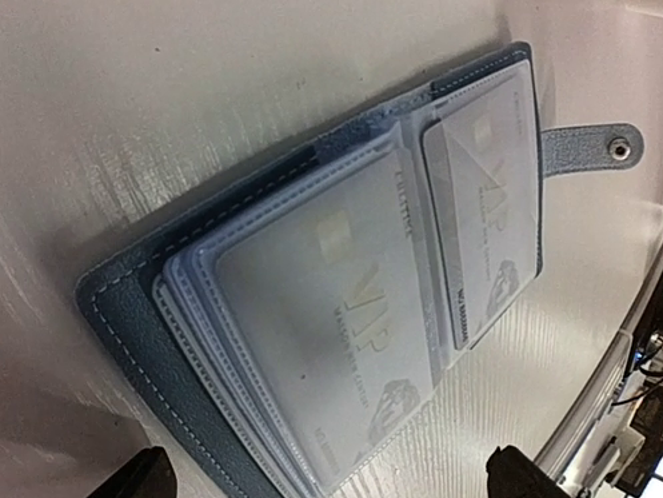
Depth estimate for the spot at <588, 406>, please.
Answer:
0.396 m
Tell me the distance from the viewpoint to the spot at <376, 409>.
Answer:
0.128 m
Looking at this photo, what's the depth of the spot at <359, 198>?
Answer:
0.100 m
